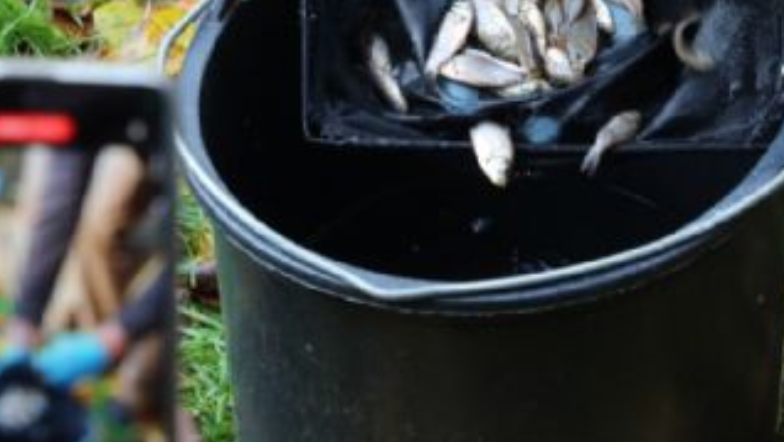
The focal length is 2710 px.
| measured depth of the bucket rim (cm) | 117.1 |
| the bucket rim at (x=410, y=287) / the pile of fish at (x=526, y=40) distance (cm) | 25.0 |
